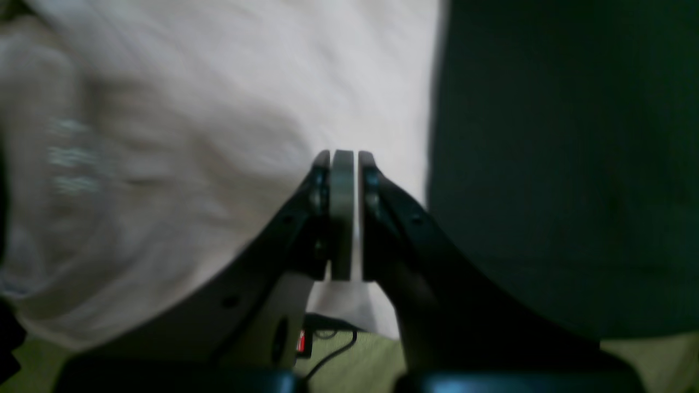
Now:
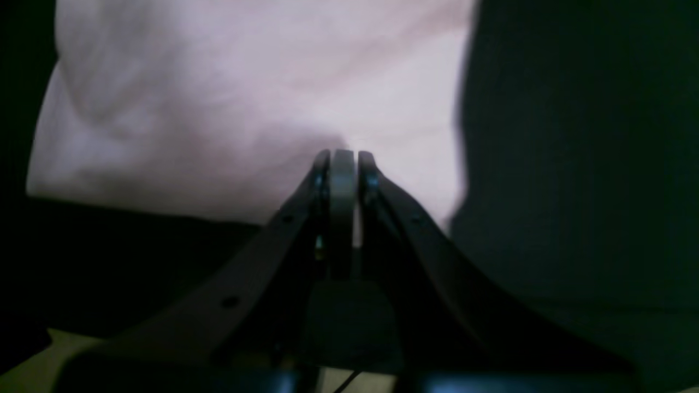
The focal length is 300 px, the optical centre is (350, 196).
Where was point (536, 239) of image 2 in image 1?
[463, 208]
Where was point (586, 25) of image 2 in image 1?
[492, 45]
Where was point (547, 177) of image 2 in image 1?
[469, 159]
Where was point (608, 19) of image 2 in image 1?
[507, 41]
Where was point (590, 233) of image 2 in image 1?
[503, 203]
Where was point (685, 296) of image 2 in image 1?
[575, 251]
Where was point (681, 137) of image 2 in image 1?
[564, 129]
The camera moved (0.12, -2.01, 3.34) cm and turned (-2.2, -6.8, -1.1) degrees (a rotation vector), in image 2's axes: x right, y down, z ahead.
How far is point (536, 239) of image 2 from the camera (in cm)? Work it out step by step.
Match in image 1: (463, 208)
Lens distortion: small
With the camera's turn undone = (463, 208) rotated by (2.2, 6.8, 1.1) degrees = (505, 199)
Shift in y = 199 - 239 = -40 px
Pixels from centre = 199 - 196 = 3 px
Depth = (focal length * move down - pixels from centre * move ahead) / shift = (300 * (-2.01) - 3 * 3.34) / (-40) = (-603 - 10.02) / (-40) = -613.02 / (-40) = 15.3 cm
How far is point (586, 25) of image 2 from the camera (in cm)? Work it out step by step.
Match in image 1: (492, 45)
Lens distortion: small
With the camera's turn undone = (492, 45) rotated by (2.2, 6.8, 1.1) degrees = (545, 23)
Shift in x = 545 - 586 = -41 px
Pixels from centre = 545 - 350 = 195 px
Depth = (focal length * move right - pixels from centre * move ahead) / shift = (300 * 0.12 - 195 * 3.34) / (-41) = (36 - 651.3) / (-41) = -615.3 / (-41) = 15.0 cm
